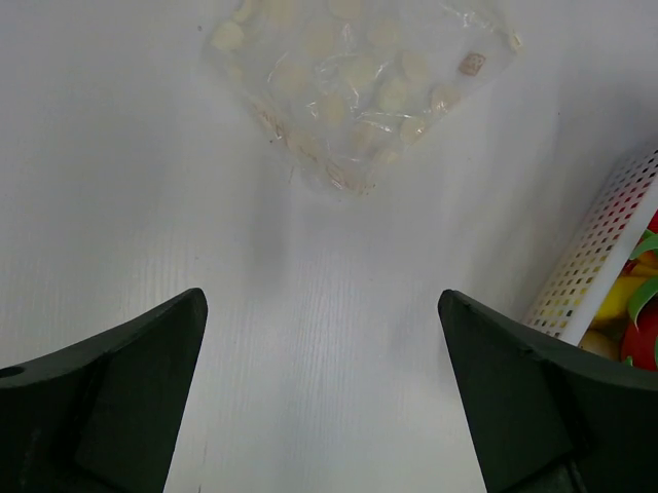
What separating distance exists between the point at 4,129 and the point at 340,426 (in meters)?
0.36

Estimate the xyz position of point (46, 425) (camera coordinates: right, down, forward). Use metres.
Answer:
(-0.046, 0.029, 0.065)

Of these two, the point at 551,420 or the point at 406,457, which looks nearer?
the point at 551,420

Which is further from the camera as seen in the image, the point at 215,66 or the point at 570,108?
the point at 570,108

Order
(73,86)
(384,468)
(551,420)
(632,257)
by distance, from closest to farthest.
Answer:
(551,420), (632,257), (73,86), (384,468)

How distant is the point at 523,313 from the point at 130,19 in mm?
429

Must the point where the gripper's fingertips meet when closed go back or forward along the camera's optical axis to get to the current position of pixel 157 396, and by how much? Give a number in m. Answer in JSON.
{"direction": "back", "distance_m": 0.042}

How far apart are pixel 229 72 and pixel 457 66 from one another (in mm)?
206

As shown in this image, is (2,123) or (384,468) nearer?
(2,123)

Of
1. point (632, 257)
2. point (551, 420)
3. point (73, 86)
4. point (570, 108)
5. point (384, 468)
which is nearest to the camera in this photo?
point (551, 420)

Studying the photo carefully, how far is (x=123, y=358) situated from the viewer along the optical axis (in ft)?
0.29

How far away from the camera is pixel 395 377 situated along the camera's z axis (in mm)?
359

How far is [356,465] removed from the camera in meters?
0.35

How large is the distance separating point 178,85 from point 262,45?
78mm

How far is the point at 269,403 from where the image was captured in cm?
33.7

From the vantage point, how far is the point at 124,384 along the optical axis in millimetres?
90

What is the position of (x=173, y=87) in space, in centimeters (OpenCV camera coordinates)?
(-12.7, -13.2, 32.2)

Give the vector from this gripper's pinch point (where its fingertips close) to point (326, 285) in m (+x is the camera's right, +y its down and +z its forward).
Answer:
(-0.002, 0.011, 0.197)

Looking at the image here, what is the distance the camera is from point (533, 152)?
1.264 feet

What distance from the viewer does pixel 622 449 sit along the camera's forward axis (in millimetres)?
60

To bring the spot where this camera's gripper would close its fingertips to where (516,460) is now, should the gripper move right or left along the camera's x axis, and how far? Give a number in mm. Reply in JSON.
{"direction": "right", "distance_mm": 45}

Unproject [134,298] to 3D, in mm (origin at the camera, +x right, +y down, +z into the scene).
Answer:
(-156, 38, 317)

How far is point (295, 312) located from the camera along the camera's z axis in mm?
341

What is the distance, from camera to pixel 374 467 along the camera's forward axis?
0.36 m

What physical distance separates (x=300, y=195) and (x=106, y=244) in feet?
0.52

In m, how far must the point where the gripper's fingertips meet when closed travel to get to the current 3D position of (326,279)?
0.20

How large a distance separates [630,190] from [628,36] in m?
0.19
